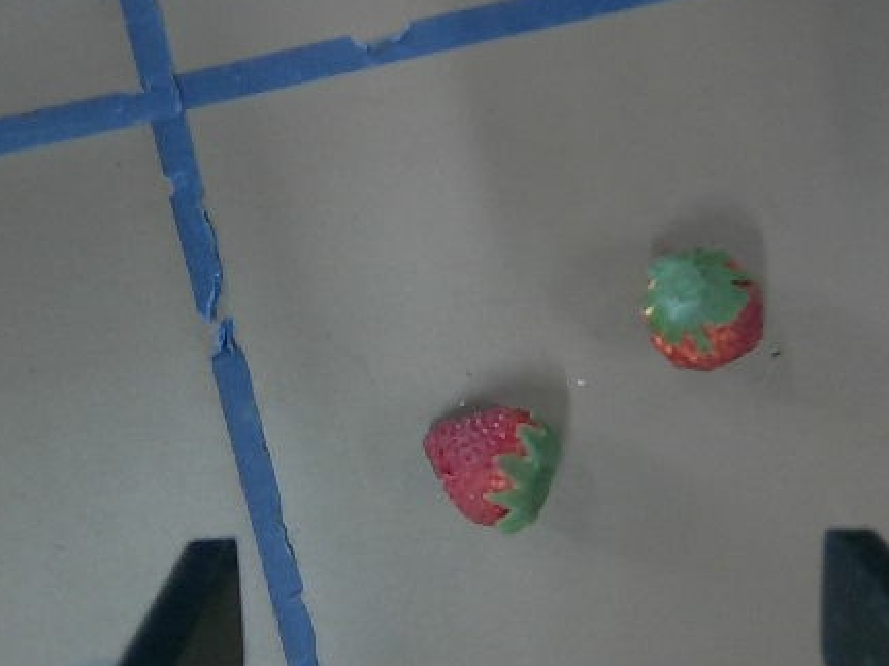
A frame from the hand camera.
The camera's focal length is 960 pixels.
- camera-to-strawberry at x=494, y=456 distance: 9.7 inches
- the strawberry at x=494, y=456 grip opening: 1.3 inches
